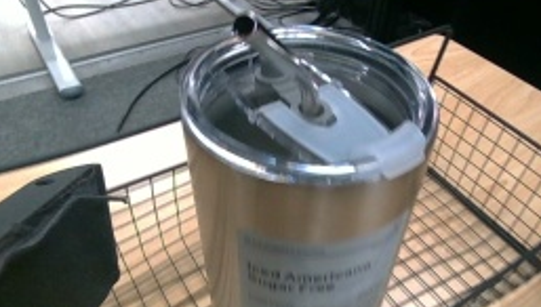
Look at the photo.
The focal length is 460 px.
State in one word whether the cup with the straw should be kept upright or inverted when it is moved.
Upright
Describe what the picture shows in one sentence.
A metallic tumbler with a clear lid, a metal straw and a label reading "Iced Americano Sugar Free" stands in a black wire basket on a light wooden surface, with a black object at the left edge and a grey floor behind.
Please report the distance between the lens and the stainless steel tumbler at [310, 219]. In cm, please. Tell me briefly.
Looks like 13.5 cm.
